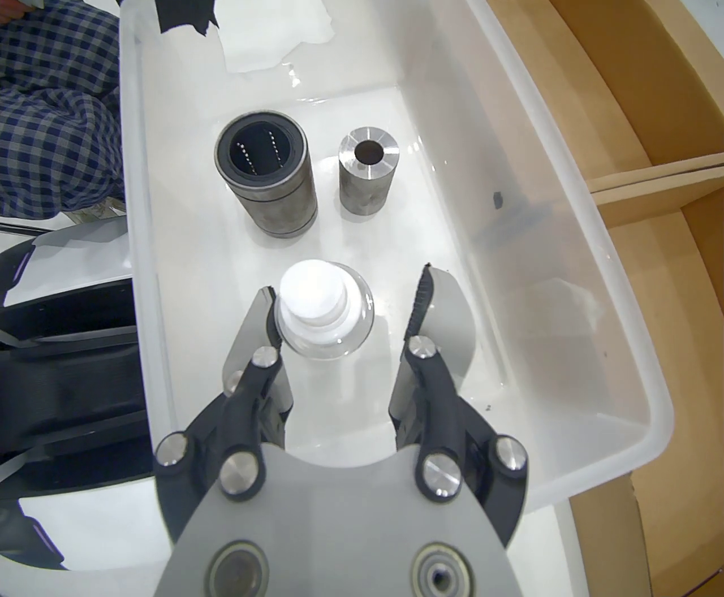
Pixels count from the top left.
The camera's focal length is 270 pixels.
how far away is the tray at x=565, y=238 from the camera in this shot approx. 12.0 cm
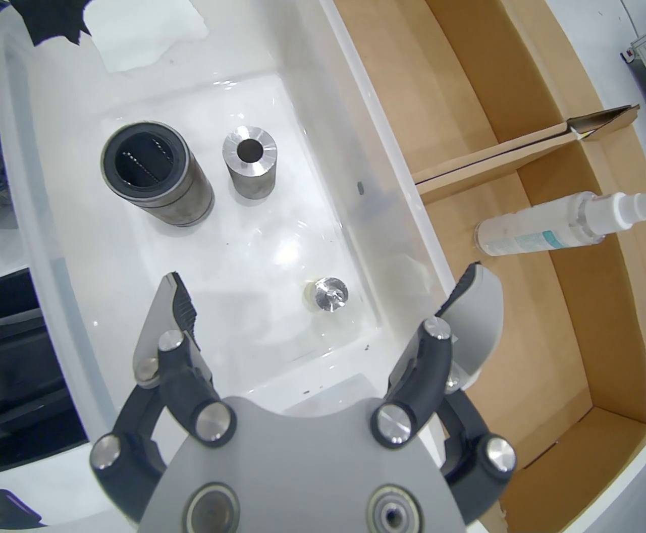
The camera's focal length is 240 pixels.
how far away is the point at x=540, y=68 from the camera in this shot approx. 20.3 cm
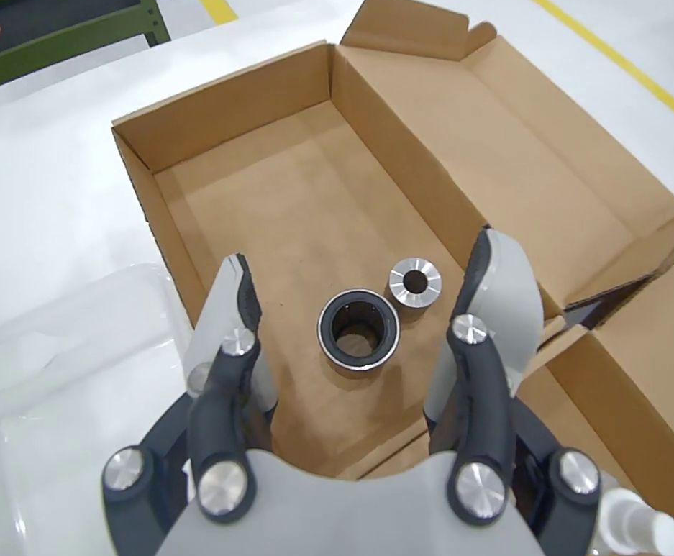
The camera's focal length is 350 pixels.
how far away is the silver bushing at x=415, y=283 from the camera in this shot approx. 25.6 cm
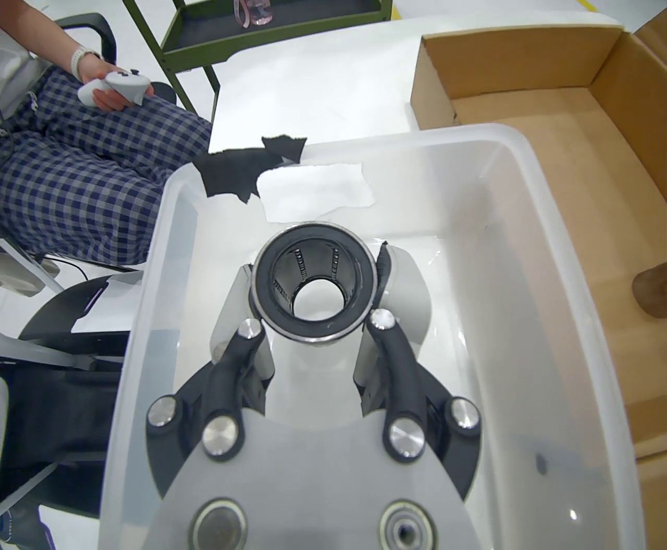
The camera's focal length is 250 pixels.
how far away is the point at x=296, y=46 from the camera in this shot approx. 34.9 cm
